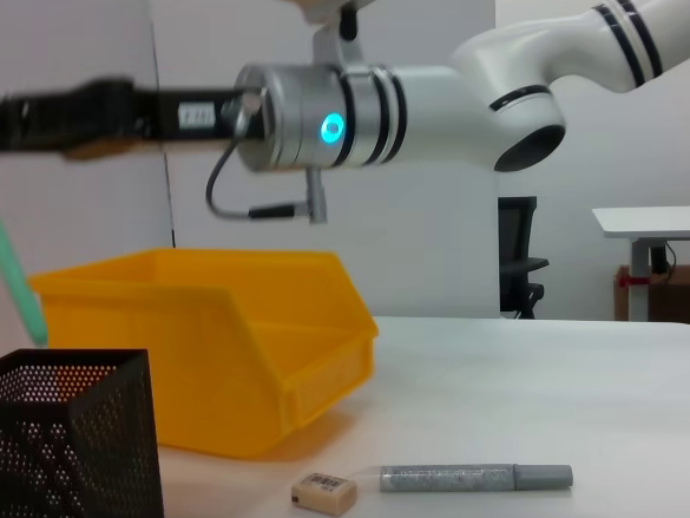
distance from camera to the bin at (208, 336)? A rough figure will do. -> Approx. 0.45 metres.
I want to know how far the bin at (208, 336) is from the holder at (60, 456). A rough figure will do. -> Approx. 0.17 metres.
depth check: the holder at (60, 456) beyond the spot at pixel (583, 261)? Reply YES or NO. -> NO.
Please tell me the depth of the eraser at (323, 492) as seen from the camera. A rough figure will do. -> Approx. 0.40 metres.
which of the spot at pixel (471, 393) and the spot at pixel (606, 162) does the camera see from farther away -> The spot at pixel (606, 162).
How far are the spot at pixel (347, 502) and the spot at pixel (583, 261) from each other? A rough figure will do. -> Approx. 2.40 metres.
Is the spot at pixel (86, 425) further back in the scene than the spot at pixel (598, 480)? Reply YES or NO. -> NO.
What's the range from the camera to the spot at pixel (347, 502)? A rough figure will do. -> Approx. 0.40 metres.
